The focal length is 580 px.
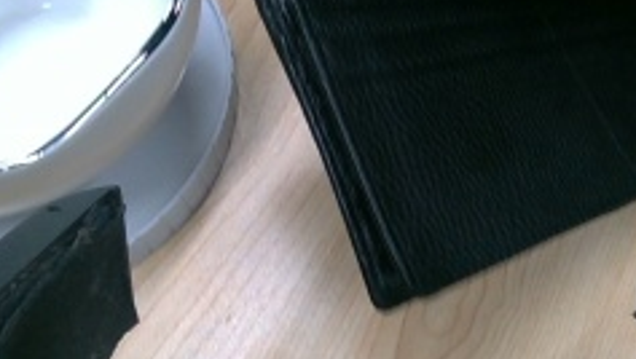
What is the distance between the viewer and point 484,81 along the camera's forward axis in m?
0.165

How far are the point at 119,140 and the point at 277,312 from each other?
7.6cm

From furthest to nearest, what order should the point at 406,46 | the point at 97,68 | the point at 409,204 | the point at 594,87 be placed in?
the point at 97,68 > the point at 594,87 > the point at 406,46 > the point at 409,204

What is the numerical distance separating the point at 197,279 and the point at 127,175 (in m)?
0.042

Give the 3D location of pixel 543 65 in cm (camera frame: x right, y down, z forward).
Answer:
(7.0, -3.5, 17.9)

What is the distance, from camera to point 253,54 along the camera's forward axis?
23.6 cm

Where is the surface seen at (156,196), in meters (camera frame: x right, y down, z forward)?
(-0.053, 0.006, 0.194)

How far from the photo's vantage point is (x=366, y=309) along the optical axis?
0.632 ft

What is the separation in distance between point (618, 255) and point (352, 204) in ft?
0.395

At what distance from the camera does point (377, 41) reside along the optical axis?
0.153 meters

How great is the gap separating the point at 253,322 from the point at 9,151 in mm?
103

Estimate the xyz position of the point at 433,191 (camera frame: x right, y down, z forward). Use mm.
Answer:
(28, 3, 141)

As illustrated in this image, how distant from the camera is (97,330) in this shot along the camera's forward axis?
0.084 m

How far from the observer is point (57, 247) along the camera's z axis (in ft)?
0.250

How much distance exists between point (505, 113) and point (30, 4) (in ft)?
0.578

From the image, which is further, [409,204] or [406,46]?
[406,46]

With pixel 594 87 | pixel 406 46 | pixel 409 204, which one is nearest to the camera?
pixel 409 204

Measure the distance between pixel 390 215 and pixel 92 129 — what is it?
0.076m

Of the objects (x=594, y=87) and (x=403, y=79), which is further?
(x=594, y=87)

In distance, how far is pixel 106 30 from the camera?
0.708ft

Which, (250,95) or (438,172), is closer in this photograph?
(438,172)

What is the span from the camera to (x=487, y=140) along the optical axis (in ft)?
0.512

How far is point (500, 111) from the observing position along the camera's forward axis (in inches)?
6.42
